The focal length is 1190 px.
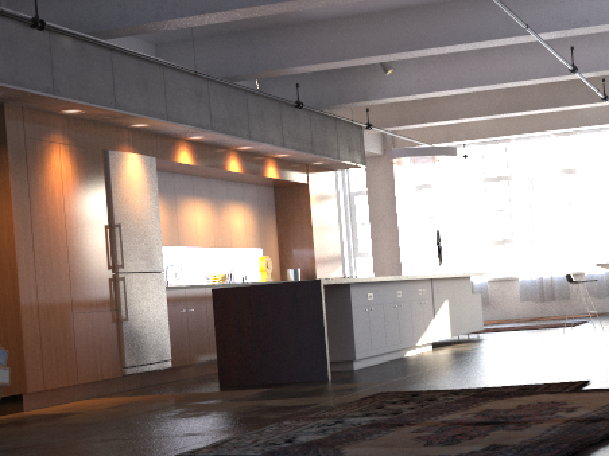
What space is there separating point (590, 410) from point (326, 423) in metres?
1.63

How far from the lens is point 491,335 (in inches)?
698

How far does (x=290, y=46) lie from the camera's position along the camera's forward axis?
1402 cm

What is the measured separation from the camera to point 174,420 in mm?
8623

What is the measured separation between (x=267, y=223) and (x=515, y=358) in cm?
597

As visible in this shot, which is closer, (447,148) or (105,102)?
(105,102)

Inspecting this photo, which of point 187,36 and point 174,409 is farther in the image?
point 187,36

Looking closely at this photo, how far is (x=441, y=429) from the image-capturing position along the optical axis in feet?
20.7

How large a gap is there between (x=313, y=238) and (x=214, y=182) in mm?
2109

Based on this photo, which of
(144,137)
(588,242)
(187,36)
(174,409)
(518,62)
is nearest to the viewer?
(174,409)

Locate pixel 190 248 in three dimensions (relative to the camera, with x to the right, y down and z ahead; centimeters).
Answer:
(-144, 27, 1549)

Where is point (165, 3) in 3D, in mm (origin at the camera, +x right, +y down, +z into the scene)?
(-1274, -2075, 11359)

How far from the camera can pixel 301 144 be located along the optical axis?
15884mm

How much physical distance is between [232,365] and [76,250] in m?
1.83

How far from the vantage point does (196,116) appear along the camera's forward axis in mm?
13145

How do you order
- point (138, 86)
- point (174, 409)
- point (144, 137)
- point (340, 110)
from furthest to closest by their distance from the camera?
1. point (340, 110)
2. point (144, 137)
3. point (138, 86)
4. point (174, 409)

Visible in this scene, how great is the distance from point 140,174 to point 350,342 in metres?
2.82

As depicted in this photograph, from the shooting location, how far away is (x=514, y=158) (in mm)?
24606

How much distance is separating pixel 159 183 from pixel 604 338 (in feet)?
18.7

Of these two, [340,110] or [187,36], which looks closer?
[187,36]

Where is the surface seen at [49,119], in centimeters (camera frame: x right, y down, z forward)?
(-235, -100, 1146)

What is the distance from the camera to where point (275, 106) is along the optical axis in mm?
15209

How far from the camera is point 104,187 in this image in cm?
1223
